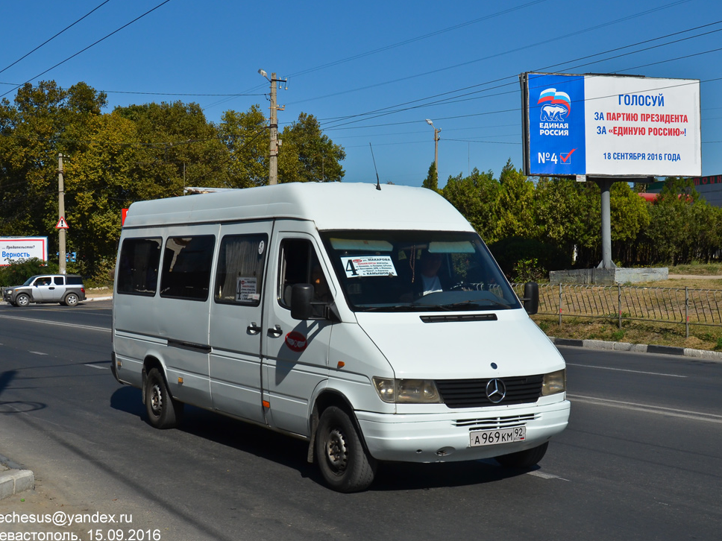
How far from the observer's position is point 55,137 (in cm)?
6721

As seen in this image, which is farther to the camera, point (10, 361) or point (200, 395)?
point (10, 361)

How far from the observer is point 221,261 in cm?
811

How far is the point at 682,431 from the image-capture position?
343 inches

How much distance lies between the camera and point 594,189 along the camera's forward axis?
137 feet

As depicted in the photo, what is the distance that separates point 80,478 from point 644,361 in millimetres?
12961

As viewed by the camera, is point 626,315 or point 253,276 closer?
point 253,276

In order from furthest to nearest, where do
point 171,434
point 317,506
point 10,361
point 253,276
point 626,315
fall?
point 626,315, point 10,361, point 171,434, point 253,276, point 317,506

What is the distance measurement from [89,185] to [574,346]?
163 feet

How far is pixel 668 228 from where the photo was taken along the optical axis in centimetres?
4009

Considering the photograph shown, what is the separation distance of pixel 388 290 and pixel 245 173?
2537 inches

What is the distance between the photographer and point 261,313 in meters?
7.30

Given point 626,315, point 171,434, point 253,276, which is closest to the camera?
point 253,276

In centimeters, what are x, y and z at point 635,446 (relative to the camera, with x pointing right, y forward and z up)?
(264, 794, -170)

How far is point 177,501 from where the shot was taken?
6.15 m

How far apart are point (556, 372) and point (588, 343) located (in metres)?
14.9

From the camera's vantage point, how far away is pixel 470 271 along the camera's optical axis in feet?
23.4

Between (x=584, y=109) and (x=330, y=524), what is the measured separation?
87.7 feet

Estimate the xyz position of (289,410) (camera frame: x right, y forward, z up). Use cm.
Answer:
(-60, 686, -118)

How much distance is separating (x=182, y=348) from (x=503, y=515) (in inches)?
162

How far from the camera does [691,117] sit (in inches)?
1213

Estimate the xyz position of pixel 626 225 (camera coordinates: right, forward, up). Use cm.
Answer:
(1267, 3929, 215)
